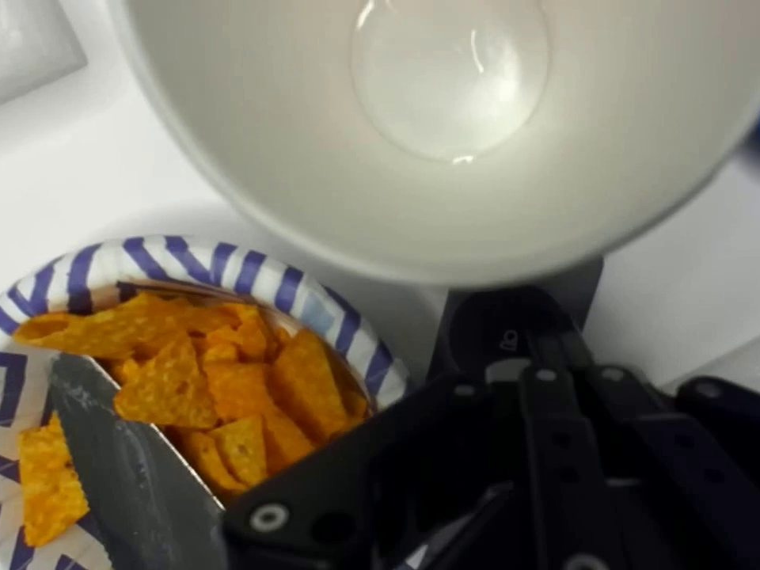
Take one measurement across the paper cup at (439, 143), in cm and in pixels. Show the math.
Real size ≈ 7.3 cm
Endpoints: (177, 143), (738, 143)
Size in pixels = 738 − 177 = 561 px
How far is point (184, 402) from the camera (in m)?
0.185
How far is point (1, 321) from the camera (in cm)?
16.3
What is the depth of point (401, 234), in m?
0.093
